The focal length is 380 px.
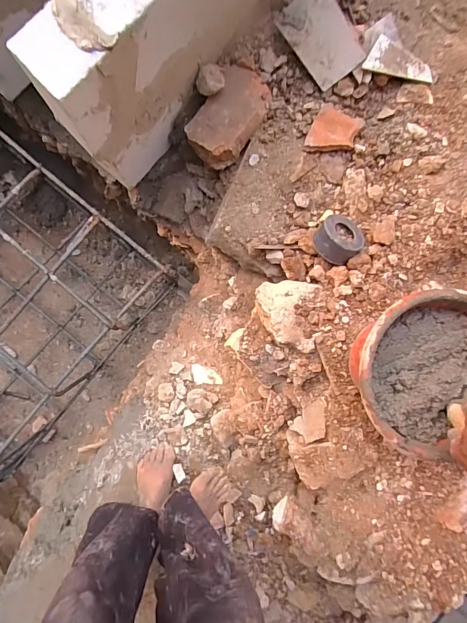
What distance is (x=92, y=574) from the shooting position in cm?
55.1

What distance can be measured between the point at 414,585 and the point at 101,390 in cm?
114.3

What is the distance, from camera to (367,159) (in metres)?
0.700

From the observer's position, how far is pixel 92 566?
567mm

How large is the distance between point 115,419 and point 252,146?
2.490ft

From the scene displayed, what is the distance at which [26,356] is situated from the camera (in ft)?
4.607

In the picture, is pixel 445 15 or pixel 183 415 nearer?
pixel 445 15

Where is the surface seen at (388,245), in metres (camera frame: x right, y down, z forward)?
(0.274, -0.116, 0.666)

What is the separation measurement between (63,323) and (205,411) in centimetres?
76.3

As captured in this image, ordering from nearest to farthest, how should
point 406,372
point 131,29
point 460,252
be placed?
point 131,29 → point 406,372 → point 460,252

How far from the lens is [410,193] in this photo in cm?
69.5

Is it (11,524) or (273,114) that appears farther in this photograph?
(11,524)

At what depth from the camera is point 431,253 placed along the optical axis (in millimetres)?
665

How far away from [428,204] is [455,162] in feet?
0.290

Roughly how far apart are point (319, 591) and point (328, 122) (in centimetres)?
101.6

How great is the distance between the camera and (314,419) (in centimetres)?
72.2

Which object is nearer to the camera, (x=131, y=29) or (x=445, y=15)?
(x=131, y=29)

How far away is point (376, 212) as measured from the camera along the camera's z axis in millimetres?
692

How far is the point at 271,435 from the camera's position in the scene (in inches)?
31.83

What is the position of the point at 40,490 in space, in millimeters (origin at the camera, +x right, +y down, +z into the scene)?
(-678, 629, 1321)

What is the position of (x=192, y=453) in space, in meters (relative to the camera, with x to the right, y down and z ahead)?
(-0.100, 0.346, 0.918)

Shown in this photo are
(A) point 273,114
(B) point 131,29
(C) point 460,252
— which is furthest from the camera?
(A) point 273,114

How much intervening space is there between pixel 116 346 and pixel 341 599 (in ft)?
3.461
